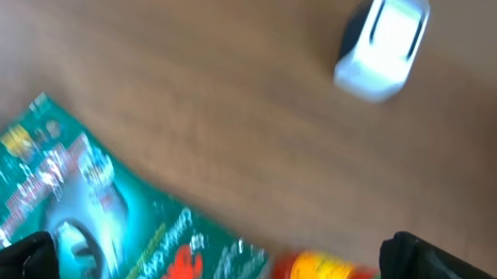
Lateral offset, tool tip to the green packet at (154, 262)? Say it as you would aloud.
Left three inches.
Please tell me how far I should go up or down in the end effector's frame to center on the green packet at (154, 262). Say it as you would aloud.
Down eight inches.
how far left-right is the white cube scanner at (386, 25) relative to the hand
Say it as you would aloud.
Right eight inches.
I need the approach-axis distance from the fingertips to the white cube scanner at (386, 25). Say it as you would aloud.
Sixteen inches.
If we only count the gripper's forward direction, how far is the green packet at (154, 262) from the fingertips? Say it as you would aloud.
Seven inches.
